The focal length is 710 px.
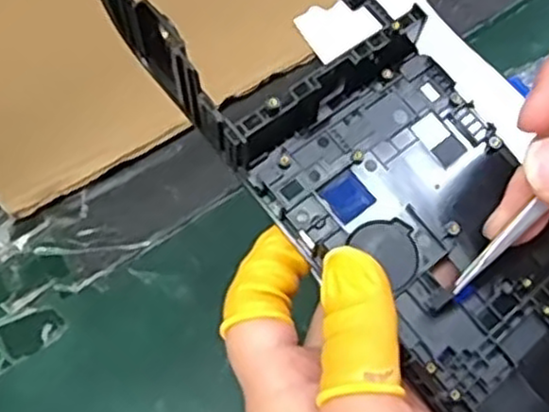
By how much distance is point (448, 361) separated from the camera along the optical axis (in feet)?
0.667

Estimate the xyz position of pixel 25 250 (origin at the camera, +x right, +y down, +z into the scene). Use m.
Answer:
(-0.106, 0.019, 0.337)

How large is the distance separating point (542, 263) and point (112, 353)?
7.17 inches

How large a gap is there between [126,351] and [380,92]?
157 millimetres

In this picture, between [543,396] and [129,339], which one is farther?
[129,339]

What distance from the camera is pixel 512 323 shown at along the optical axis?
0.207 meters

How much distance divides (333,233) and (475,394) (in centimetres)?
6.2

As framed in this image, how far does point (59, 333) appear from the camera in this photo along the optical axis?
31.9cm

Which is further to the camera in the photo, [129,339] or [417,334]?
[129,339]

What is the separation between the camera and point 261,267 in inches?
8.45

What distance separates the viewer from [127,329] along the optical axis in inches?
12.41

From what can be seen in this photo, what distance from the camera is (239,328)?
205 mm

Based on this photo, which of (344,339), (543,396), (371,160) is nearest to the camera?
(344,339)

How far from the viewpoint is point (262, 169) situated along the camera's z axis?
0.219 meters

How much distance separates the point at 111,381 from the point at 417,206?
15.6 cm

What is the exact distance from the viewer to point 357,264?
18.8 cm

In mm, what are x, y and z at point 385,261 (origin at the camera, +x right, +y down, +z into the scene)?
(33, 17, 212)

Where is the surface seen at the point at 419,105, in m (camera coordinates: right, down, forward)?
(0.048, -0.033, 0.230)

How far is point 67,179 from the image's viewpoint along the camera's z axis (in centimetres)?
34.1

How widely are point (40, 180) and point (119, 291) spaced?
0.064 m

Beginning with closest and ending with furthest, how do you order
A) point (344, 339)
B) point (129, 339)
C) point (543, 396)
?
1. point (344, 339)
2. point (543, 396)
3. point (129, 339)

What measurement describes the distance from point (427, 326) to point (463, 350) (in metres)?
0.013

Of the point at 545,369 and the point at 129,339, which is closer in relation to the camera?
the point at 545,369
